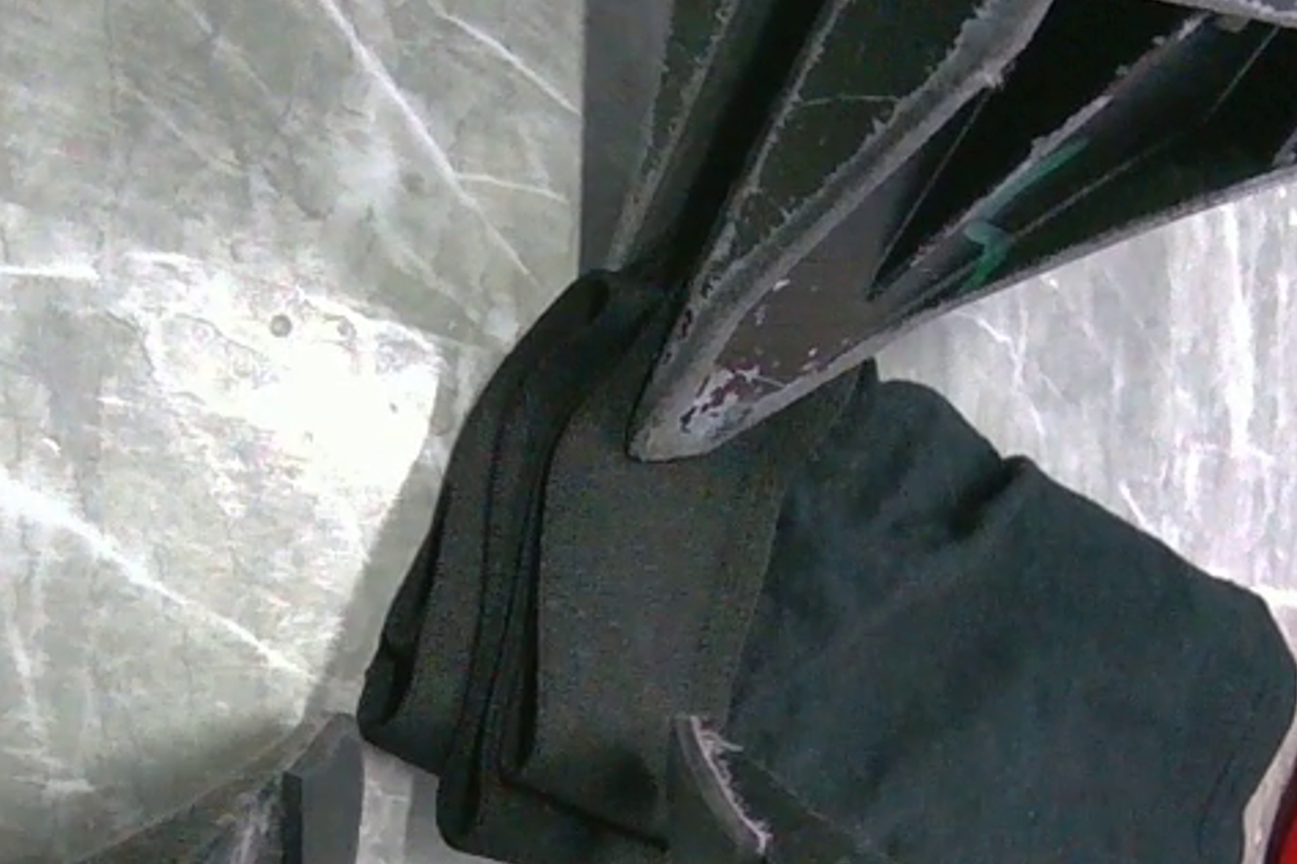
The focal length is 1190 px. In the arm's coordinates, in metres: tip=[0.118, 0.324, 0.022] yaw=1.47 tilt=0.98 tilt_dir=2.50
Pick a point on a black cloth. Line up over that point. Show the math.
Black cloth: at (1015, 687)
Where the gripper would land: (481, 741)
Gap right in the image ≈ 0.115 m
Gap up in the image ≈ -0.002 m
Image right, in the arm's axes = (cos(yaw), sin(yaw)) = (cos(1.47), sin(1.47)) = (0.101, 0.995)
Image up, in the arm's axes = (-sin(yaw), cos(yaw)) = (-0.995, 0.101)
Move = gap right × image right + gap up × image up = 0.115 × (0.101, 0.995) + (-0.002) × (-0.995, 0.101) = (0.014, 0.114) m
Target = tip + move = (0.118, 0.324) + (0.014, 0.114) = (0.132, 0.438) m
Length of the move = √(0.014² + 0.114²) = 0.115 m
Lined up to begin with (within 0.02 m)? 0.115 ≥ 0.02, so no
